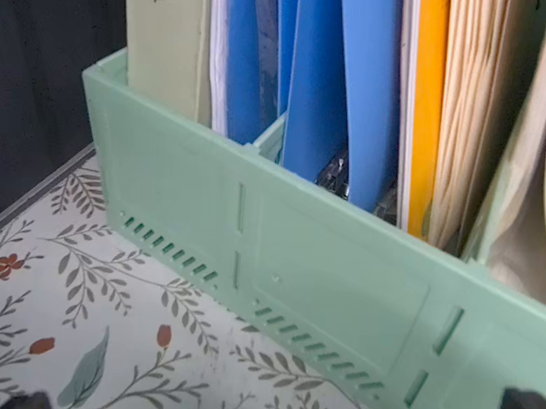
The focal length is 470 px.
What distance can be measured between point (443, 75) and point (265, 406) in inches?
5.63

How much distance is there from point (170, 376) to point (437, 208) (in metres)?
0.14

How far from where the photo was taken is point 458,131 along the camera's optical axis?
196 millimetres

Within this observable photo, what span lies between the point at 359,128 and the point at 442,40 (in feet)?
0.15

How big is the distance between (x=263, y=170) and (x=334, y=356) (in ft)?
0.27

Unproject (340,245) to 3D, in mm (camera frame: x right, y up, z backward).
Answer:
(22, -12, -160)

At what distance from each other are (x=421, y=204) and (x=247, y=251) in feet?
0.27

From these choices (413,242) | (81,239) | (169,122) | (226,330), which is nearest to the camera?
(413,242)

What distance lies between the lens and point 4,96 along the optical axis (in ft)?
0.84

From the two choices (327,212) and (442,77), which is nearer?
(327,212)

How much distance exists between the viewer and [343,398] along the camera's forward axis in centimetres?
20.4

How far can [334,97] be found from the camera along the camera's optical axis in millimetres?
183

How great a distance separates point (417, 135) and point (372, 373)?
0.09 m

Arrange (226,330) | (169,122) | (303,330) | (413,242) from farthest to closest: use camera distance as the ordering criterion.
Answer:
1. (226,330)
2. (303,330)
3. (169,122)
4. (413,242)

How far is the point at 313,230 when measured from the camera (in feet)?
0.54

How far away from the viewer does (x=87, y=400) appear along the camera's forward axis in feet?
0.64

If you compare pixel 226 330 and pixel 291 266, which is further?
pixel 226 330

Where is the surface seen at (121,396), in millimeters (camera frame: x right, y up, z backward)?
(-61, -71, -198)

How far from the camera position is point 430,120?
0.621ft

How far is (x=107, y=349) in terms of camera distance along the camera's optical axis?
0.21 meters

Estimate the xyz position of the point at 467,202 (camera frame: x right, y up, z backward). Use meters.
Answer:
(0.089, 0.002, -0.219)

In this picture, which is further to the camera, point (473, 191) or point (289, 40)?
point (473, 191)

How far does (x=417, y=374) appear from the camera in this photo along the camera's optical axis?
0.567 feet
